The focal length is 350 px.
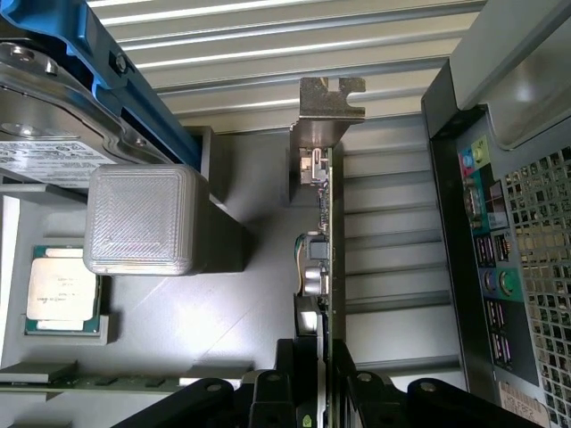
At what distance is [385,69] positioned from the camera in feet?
0.800

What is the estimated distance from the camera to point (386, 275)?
8.74 inches

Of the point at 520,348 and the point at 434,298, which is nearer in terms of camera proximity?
the point at 520,348

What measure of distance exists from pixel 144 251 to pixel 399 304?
179 millimetres

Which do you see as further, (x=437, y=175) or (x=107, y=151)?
(x=437, y=175)

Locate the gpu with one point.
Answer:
(325, 233)

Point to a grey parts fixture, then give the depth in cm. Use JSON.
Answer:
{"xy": [224, 330], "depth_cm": 21.5}

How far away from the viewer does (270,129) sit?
0.242m

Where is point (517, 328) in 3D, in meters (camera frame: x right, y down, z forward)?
(0.114, 0.054, 0.169)

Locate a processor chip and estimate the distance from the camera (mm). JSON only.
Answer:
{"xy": [61, 290], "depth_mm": 207}

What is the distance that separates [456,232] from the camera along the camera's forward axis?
20.9 centimetres

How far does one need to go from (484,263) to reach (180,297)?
0.179 meters

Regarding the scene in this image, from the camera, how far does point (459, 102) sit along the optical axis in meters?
0.177

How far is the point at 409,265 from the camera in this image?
222mm

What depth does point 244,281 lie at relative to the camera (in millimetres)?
219

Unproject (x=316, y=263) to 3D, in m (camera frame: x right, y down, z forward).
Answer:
(0.014, 0.020, 0.156)

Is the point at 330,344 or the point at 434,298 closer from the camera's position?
the point at 330,344

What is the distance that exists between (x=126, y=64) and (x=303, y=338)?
118 mm

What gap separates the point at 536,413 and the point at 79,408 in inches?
9.62

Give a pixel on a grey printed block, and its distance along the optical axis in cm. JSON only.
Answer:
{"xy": [144, 218], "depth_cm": 8.4}

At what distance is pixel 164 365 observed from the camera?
0.695 ft

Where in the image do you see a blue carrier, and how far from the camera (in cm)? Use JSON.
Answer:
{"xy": [134, 88], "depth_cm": 12.0}
